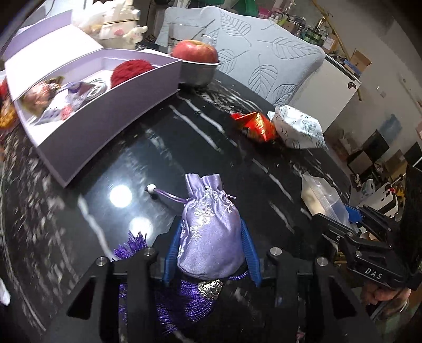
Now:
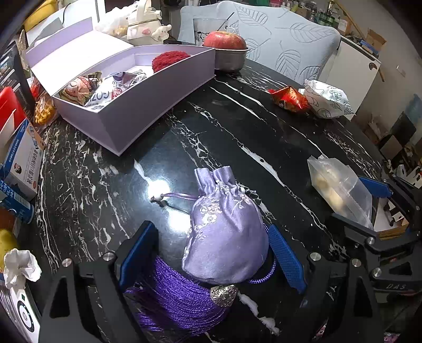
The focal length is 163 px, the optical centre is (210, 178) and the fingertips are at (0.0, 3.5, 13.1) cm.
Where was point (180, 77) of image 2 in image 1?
[137, 94]
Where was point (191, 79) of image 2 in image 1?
[149, 96]
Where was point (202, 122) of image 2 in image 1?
[151, 152]
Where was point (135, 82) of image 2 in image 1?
[90, 97]
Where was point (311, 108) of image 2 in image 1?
[278, 137]
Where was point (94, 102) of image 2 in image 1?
[45, 120]
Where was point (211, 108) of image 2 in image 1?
[165, 133]
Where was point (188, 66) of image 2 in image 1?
[148, 80]
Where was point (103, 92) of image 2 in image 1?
[55, 108]
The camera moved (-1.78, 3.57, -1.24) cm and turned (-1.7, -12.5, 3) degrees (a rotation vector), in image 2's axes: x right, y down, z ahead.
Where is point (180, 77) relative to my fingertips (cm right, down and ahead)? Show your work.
Same point in image 1: (137, 94)
Lens distortion: too large to triangulate
Depth ≈ 18.0 cm
Right of the camera ≈ -3.9 cm
Down from the camera ≈ -13.1 cm
From the fingertips = (right, down, depth) - fingertips = (-3.9, -13.1, 18.0) - (0.0, 3.5, 13.1) = (-3.9, -16.6, 4.9) cm
If I closed now, would that point be between the fingertips? no
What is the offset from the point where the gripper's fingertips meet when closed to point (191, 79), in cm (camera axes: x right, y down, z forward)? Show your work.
Same point in image 1: (149, 96)
Lens distortion: too large to triangulate
Depth ≈ 20.4 cm
Right of the camera ≈ -2.7 cm
Down from the camera ≈ -14.4 cm
From the fingertips = (right, down, depth) - fingertips = (-2.7, -14.4, 20.4) - (0.0, 3.5, 13.1) = (-2.7, -17.9, 7.3) cm
If I closed now, would that point be between the fingertips? no
